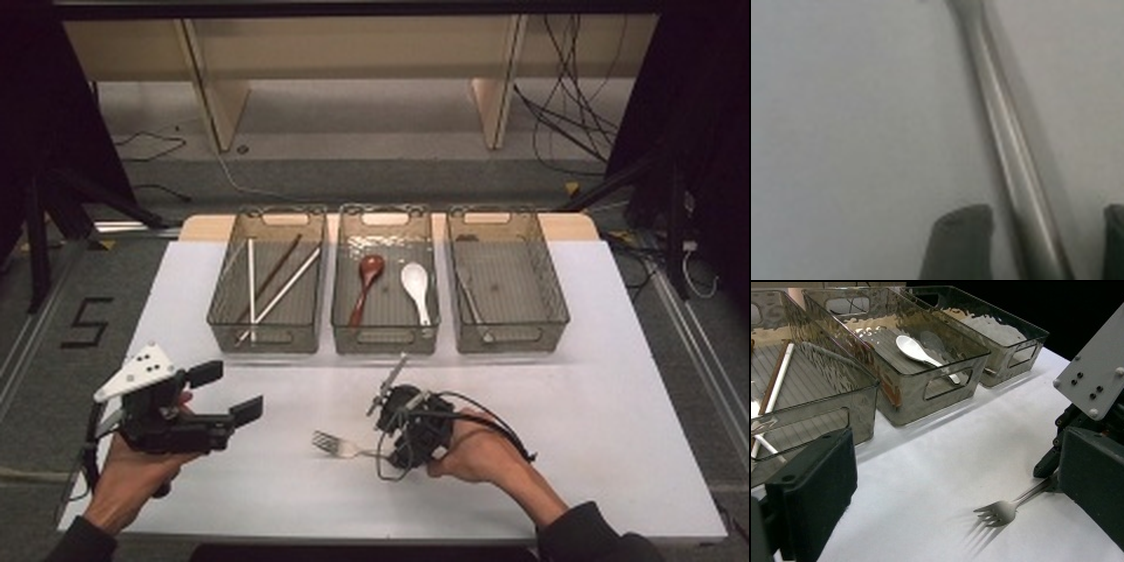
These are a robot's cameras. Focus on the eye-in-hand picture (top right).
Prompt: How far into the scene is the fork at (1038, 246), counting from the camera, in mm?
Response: 110 mm, roughly.

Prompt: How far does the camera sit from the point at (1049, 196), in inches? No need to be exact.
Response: 4 in from the camera.

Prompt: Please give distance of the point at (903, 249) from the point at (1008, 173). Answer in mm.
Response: Approximately 24 mm.

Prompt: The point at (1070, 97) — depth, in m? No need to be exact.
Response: I'd say 0.11 m.

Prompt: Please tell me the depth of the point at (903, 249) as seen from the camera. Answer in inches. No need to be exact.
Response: Approximately 5 in.

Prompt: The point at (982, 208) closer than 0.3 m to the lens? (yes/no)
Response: yes

